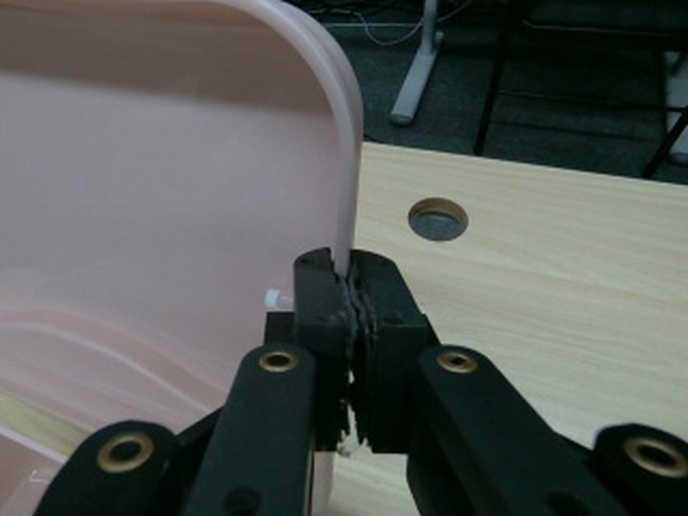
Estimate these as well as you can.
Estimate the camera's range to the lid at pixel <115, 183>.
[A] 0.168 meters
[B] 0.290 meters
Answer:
A
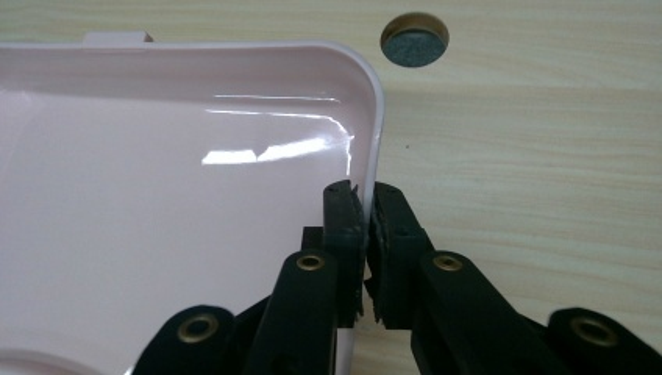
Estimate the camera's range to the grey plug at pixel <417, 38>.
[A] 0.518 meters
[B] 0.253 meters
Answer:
B
